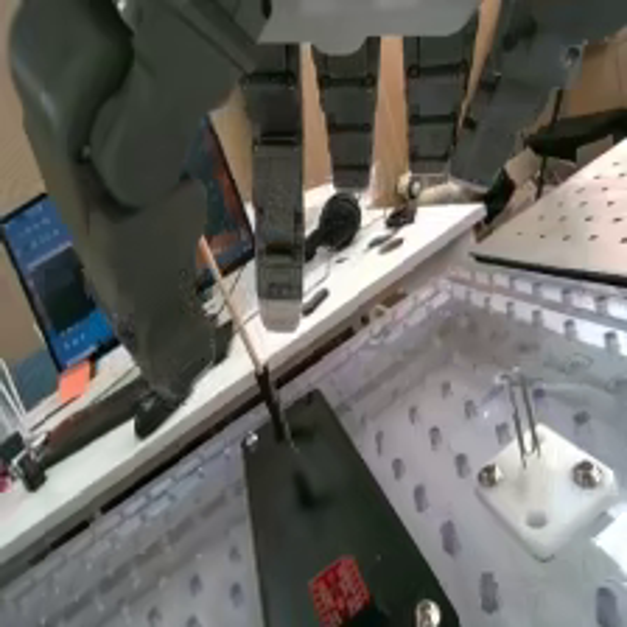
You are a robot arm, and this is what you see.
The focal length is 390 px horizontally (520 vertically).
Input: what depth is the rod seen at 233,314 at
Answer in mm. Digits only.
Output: 262
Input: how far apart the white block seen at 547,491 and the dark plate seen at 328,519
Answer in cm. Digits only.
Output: 9.8
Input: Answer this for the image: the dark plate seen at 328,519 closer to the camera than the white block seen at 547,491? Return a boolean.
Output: false
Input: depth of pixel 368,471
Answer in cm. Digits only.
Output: 20.5
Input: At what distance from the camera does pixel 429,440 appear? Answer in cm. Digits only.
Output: 21.2
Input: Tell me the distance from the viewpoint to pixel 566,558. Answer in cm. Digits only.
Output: 13.3
